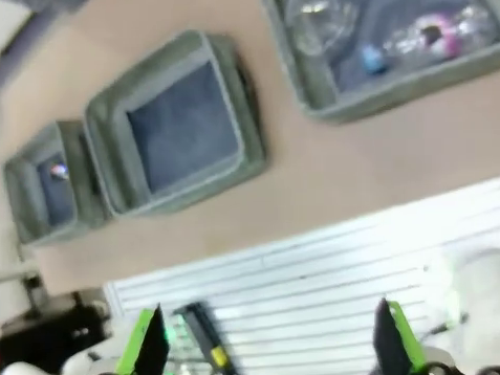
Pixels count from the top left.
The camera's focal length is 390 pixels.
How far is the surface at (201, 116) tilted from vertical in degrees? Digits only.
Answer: 90
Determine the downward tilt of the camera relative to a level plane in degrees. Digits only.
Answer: 60
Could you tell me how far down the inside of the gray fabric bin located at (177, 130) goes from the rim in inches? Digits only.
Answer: 2.8
